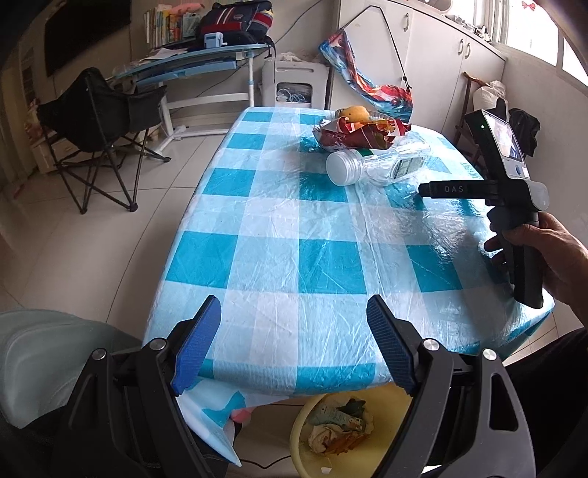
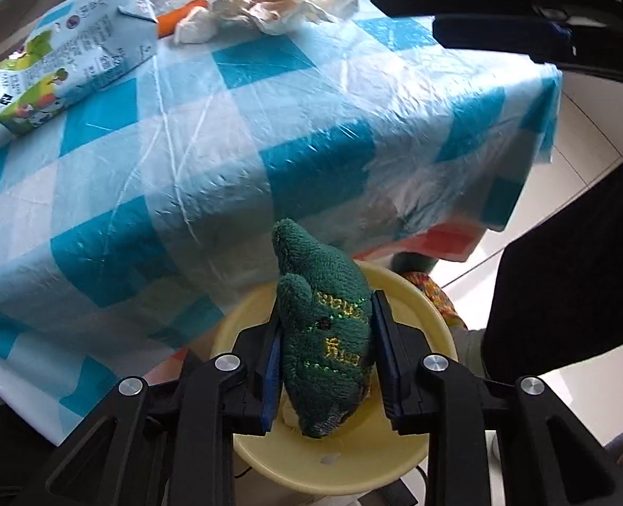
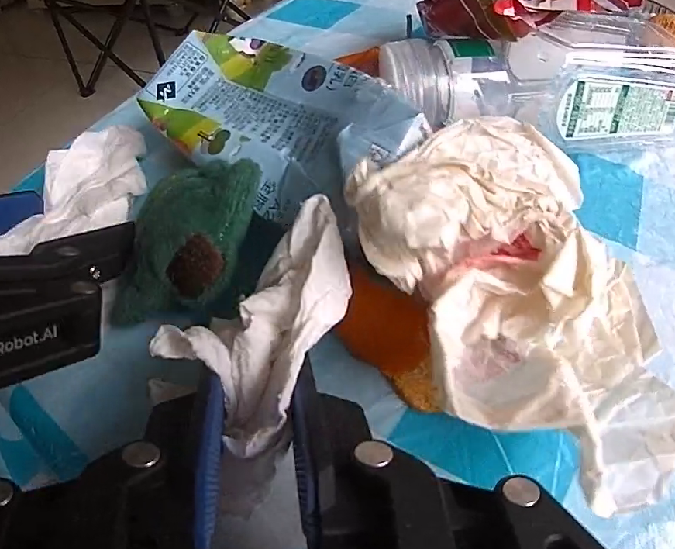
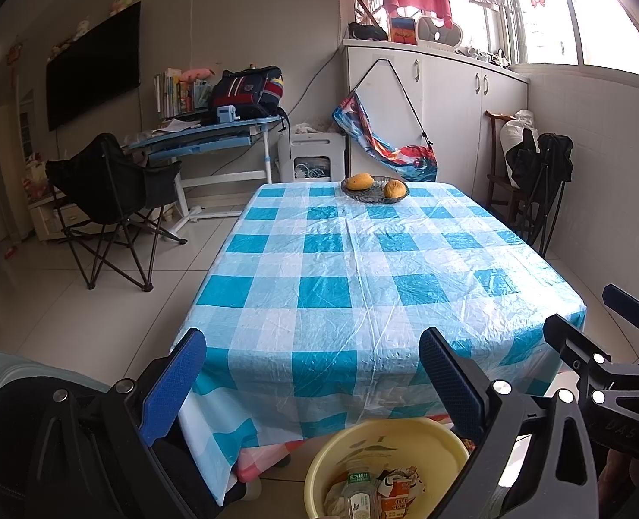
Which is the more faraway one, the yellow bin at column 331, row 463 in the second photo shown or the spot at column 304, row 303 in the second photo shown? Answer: the yellow bin at column 331, row 463 in the second photo shown
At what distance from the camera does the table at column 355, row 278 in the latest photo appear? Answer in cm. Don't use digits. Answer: thirty centimetres
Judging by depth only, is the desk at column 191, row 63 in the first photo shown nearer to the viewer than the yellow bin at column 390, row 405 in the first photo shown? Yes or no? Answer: no
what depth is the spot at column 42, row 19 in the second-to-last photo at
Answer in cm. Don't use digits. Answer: one hundred seventy-seven centimetres
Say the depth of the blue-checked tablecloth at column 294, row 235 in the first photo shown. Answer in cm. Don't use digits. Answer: twenty centimetres
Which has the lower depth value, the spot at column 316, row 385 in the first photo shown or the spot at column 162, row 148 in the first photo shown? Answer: the spot at column 316, row 385 in the first photo shown
